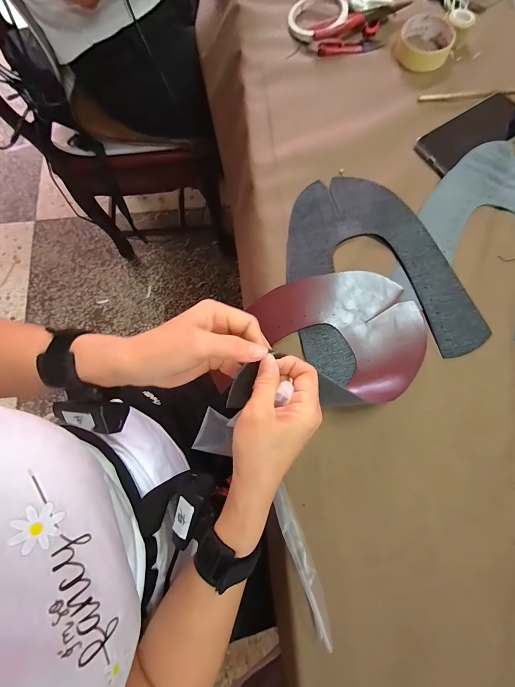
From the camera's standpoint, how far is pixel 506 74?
0.47m

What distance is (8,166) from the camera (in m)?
1.35

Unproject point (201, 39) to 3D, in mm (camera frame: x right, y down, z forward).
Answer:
(-100, -567, 621)

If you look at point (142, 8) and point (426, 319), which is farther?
point (142, 8)

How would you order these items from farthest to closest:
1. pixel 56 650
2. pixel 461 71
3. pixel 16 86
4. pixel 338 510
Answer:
pixel 16 86 → pixel 461 71 → pixel 338 510 → pixel 56 650

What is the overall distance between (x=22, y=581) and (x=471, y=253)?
523 mm

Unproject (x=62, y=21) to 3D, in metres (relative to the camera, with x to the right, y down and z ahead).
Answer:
(-0.349, -0.578, 0.613)

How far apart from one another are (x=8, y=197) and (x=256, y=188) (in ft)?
4.40

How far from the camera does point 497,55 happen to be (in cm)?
47.9

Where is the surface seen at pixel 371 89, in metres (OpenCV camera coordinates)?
(0.172, -0.372, 0.466)

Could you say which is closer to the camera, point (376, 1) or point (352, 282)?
point (352, 282)

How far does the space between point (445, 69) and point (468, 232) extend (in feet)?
0.93

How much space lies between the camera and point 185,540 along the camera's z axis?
0.880ft

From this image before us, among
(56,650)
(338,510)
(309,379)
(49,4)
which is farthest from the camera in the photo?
(49,4)

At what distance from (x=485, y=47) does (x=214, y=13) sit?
47.7 cm

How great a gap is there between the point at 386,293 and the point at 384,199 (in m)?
0.14

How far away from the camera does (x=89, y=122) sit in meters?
0.77

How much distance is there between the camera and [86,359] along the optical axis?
0.834 ft

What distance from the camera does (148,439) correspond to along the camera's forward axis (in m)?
0.38

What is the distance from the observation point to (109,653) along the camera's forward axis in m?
0.16

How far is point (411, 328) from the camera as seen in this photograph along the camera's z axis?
353 mm

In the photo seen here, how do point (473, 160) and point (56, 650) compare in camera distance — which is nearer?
point (56, 650)

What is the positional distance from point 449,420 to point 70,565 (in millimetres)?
395
